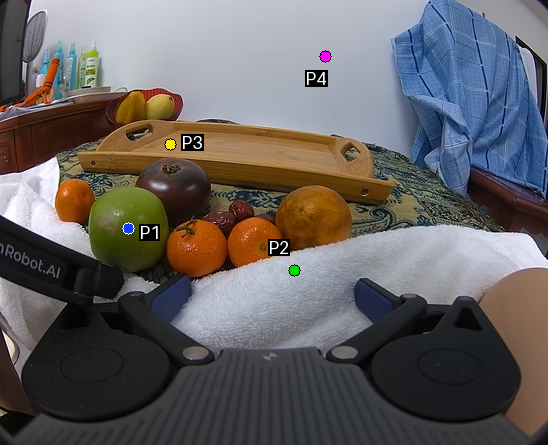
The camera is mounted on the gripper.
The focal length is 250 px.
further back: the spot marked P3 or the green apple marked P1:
the spot marked P3
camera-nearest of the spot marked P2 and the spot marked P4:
the spot marked P2
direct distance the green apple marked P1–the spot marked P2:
3.9 inches
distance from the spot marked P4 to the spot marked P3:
24.2 inches
